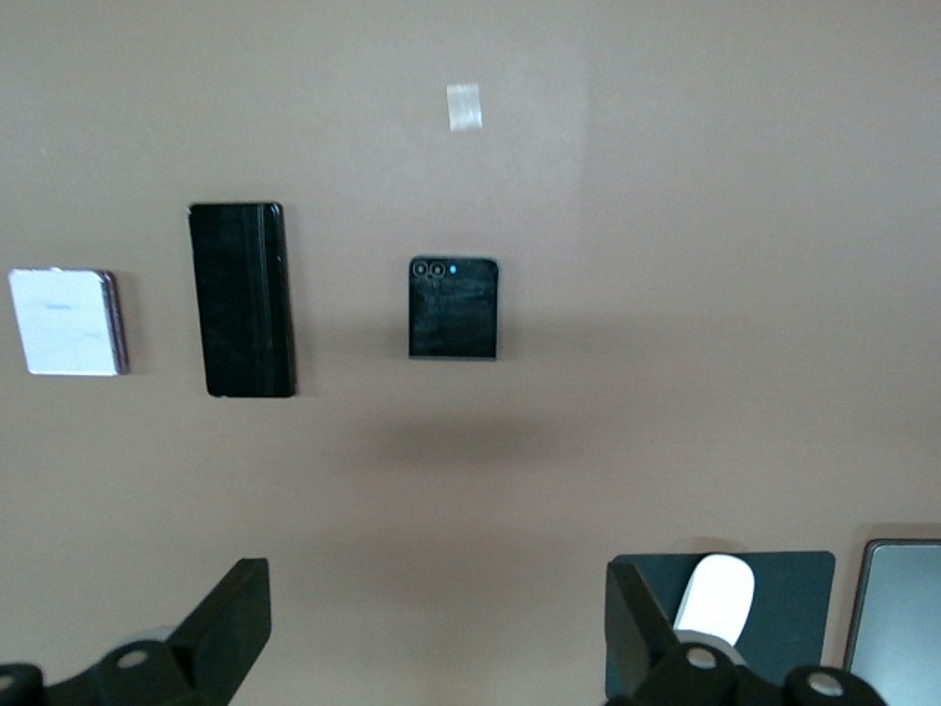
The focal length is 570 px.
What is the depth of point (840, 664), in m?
0.54
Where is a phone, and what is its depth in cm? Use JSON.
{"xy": [240, 253], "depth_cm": 44.5}
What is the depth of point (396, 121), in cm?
42.9
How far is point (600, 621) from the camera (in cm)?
53.3
